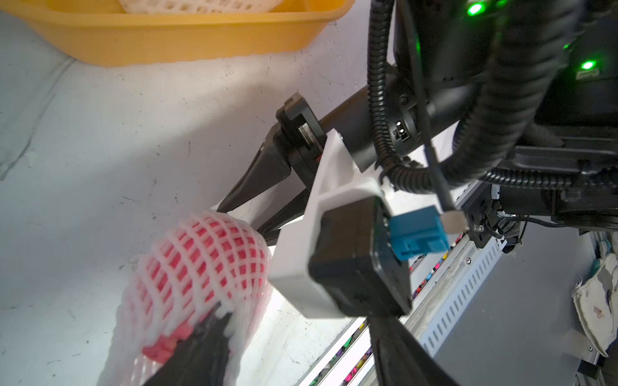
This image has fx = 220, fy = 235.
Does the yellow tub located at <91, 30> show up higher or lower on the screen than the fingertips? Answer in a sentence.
The yellow tub located at <91, 30> is higher in the photo.
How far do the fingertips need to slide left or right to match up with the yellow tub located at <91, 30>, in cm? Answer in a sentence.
That's 11.0 cm to the left.
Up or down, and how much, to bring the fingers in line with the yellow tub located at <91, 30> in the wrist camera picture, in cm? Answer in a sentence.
It's 10.7 cm up.
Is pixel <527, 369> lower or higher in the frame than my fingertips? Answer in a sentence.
Pixel <527, 369> is lower in the frame.
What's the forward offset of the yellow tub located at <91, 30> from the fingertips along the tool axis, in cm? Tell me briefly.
7.3 cm forward.
